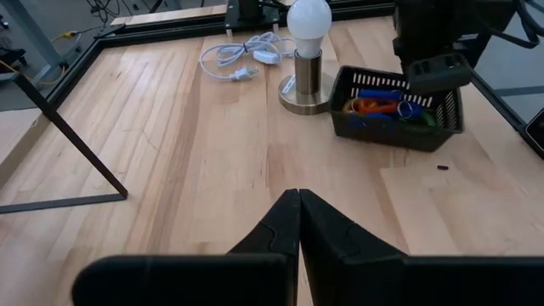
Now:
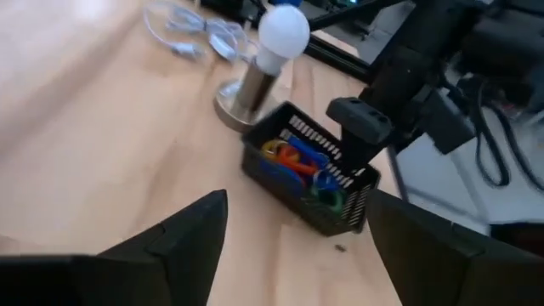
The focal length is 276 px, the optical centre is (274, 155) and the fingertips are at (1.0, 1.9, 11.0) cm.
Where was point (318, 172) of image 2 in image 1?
[399, 106]
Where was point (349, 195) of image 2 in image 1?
[436, 110]
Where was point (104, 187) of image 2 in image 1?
[239, 194]
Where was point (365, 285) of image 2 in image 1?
[480, 189]
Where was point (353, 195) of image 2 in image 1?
[440, 109]
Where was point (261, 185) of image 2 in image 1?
[358, 139]
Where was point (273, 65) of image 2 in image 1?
[313, 49]
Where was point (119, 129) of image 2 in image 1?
[228, 154]
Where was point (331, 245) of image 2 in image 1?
[432, 167]
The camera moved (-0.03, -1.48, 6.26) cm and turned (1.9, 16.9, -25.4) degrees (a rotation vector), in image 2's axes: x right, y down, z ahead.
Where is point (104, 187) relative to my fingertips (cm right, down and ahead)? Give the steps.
Match in image 1: (239, 194)
Lens distortion: small, but the point shifts too little to triangulate reliably
Estimated depth ≈ 24.8 cm
Right of the camera = (x - centre x) * depth / focal length = (104 - 274) * 24.8 / 276 = -15.3 cm
Down from the camera = (y - centre y) * depth / focal length = (187 - 155) * 24.8 / 276 = 2.9 cm
From the fingertips = (right, down, depth) - fingertips = (-15.3, 2.9, 24.8) - (1.0, 1.9, 11.0) = (-16.3, 1.0, 13.8) cm
Between the fingers? no
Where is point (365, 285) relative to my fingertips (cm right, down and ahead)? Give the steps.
Match in image 1: (480, 189)
Lens distortion: small
With the camera's turn undone = (480, 189) rotated by (-1.9, -16.9, 25.4) degrees = (347, 251)
Shift in y = 251 - 285 = -34 px
Pixels from centre = 251 - 155 = 96 px
Depth = (focal length * move down - pixels from centre * move ahead) / shift = (276 * (-1.48) - 96 * 6.26) / (-34) = (-408.48 - 600.96) / (-34) = -1009.44 / (-34) = 29.7 cm
Right of the camera ≈ 9.9 cm
Down from the camera ≈ 14.1 cm
From the fingertips = (right, down, depth) - fingertips = (9.9, 14.1, 29.7) - (1.0, 1.9, 11.0) = (8.9, 12.2, 18.7) cm
Between the fingers? no
